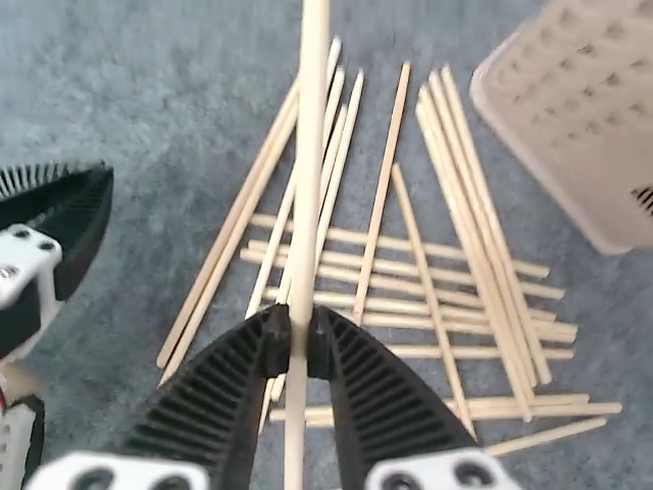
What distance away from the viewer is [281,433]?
27.6 cm

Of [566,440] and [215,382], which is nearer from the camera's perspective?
[215,382]

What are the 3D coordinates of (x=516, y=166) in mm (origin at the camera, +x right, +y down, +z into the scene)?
(120, -45, 287)

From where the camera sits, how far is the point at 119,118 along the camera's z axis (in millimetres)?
280

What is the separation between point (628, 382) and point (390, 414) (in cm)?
26.9

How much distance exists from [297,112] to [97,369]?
19.4 cm

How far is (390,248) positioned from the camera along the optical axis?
0.936 ft

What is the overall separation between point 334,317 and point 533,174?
0.21 meters

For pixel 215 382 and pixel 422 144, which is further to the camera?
pixel 422 144

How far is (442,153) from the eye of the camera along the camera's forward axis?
28.2cm

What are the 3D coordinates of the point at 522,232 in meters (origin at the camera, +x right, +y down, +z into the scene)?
(0.124, -0.005, 0.287)

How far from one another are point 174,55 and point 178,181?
0.08 metres

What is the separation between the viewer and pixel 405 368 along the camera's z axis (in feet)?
0.34

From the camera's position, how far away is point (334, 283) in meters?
0.28

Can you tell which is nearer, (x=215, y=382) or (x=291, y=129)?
(x=215, y=382)

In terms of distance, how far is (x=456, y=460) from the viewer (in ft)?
0.25

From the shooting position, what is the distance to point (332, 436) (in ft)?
0.92
